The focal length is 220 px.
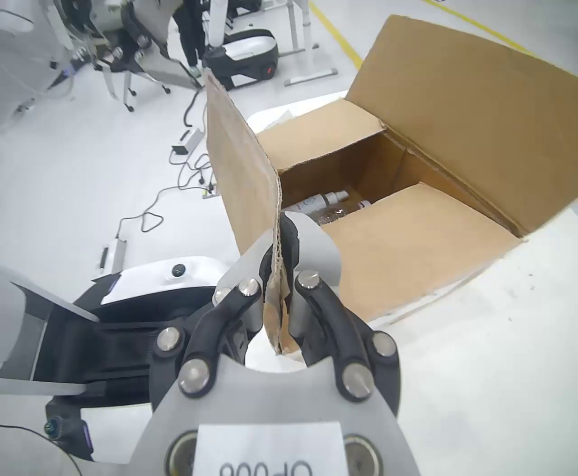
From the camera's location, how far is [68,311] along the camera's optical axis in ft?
1.87

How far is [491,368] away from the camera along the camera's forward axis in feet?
0.81

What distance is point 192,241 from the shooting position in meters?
1.17

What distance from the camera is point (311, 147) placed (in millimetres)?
281

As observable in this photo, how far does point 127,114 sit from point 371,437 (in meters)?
2.93

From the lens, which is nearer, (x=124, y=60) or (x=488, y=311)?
(x=124, y=60)

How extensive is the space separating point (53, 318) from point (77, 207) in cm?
142.4

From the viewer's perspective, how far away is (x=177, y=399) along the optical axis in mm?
51

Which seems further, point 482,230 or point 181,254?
point 181,254

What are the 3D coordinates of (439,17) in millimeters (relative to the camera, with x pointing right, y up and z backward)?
(1826, 2426, -2144)

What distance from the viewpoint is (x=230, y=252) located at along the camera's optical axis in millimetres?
1076

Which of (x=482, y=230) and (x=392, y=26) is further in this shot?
(x=392, y=26)

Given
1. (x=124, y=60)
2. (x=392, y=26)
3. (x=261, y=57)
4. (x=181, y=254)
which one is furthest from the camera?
(x=261, y=57)

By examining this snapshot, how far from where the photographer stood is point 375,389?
5.2cm

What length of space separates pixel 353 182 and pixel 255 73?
2070 millimetres

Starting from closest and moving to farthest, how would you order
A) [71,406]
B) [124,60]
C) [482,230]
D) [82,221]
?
[124,60] → [482,230] → [71,406] → [82,221]

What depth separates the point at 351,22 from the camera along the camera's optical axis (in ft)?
8.02

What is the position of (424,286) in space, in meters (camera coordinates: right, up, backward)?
(0.122, -0.047, -0.176)

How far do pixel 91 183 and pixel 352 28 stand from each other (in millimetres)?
3156

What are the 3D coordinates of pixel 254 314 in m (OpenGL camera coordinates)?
(-0.010, -0.032, -0.084)

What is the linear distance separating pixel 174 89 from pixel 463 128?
110.72 inches

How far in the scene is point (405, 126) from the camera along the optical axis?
0.842 feet

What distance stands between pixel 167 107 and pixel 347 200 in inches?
93.02
